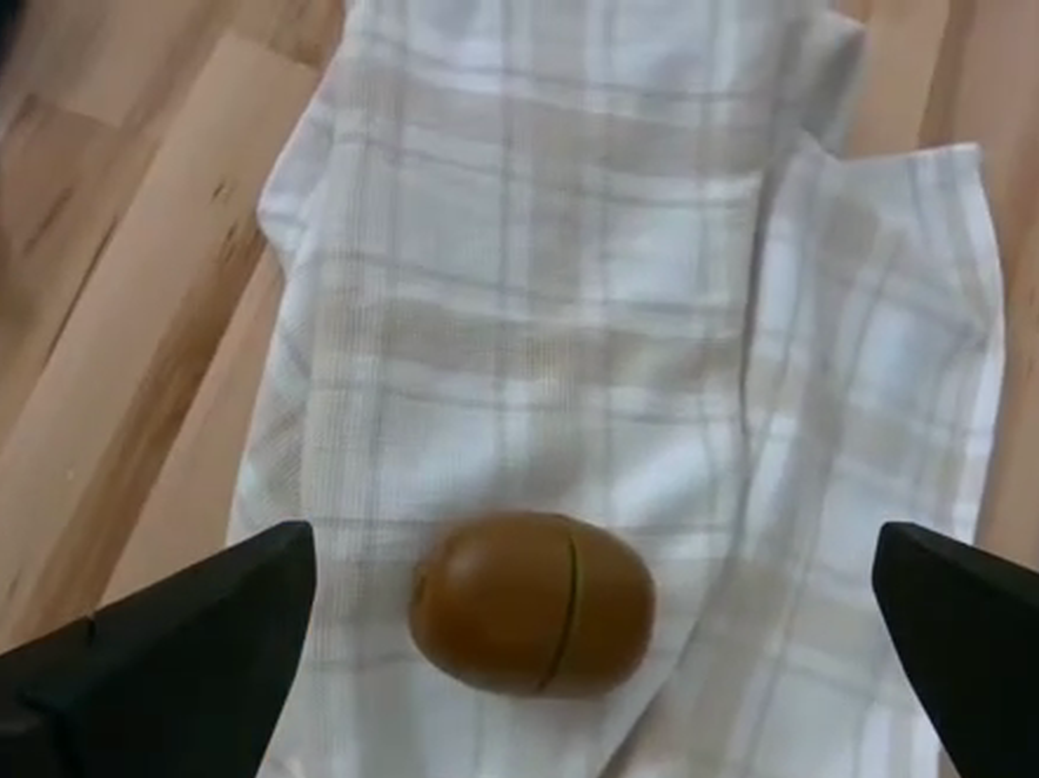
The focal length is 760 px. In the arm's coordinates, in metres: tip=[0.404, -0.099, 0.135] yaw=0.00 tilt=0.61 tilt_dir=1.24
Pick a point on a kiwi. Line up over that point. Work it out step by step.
Kiwi: pixel (532, 605)
Going straight down, the gripper lands at: (514, 579)
Error right in the image ≈ 0.004 m
Error up in the image ≈ -0.006 m
Image right, in the arm's axes = (cos(yaw), sin(yaw)) = (cos(0.00), sin(0.00)) = (1.000, 0.000)
Image up, in the arm's axes = (-sin(yaw), cos(yaw)) = (0.000, 1.000)
Move = error right * image right + error up * image up = 0.004 * (1.000, 0.000) + (-0.006) * (0.000, 1.000) = (0.004, -0.006) m
Target = tip + move = (0.404, -0.099) + (0.004, -0.006) = (0.408, -0.105) m
Length of the move = sqrt(0.004^2 + (-0.006)^2) = 0.007 m
Lined up before the move (within 0.02 m)? 0.007 < 0.02, so yes
